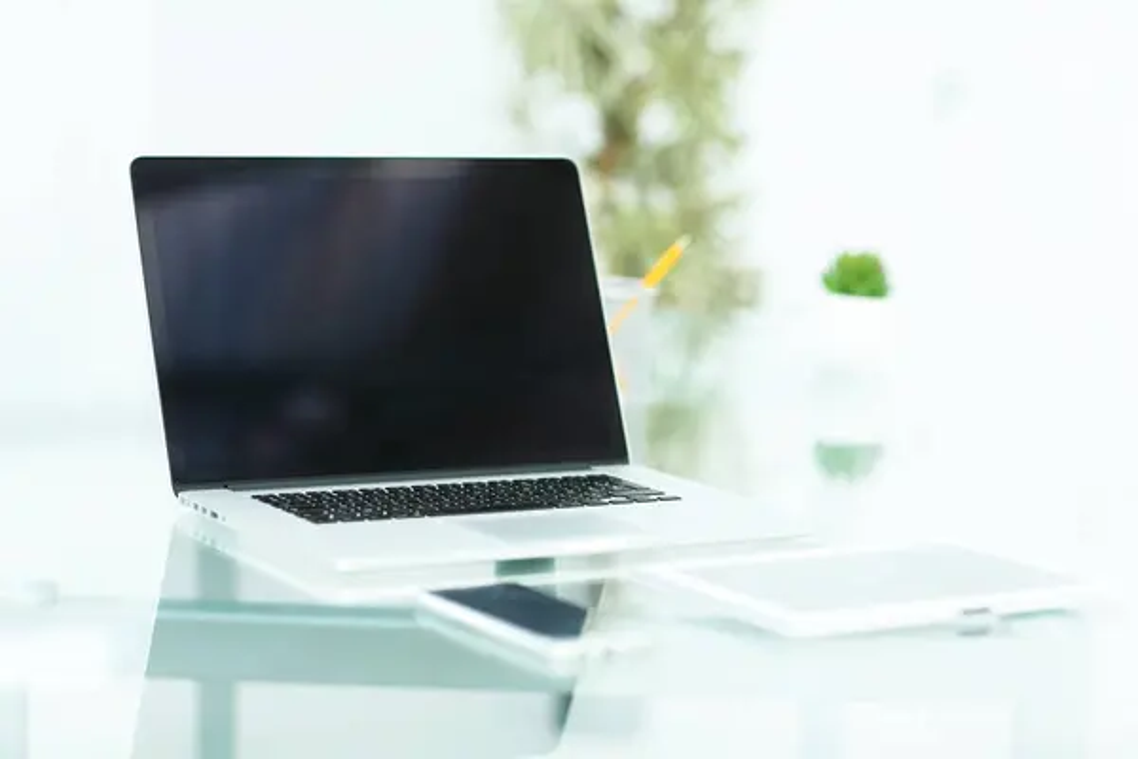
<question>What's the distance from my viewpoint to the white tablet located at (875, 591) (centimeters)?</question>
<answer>Roughly 168.4 cm</answer>
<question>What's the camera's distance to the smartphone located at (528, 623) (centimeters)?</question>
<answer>Roughly 161.7 cm</answer>
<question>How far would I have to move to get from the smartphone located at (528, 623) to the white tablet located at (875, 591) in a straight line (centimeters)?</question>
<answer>Roughly 20.6 cm</answer>
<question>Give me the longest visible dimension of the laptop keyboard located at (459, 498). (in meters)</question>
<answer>Roughly 0.265 m</answer>
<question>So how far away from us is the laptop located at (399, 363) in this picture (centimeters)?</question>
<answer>Roughly 196.8 cm</answer>
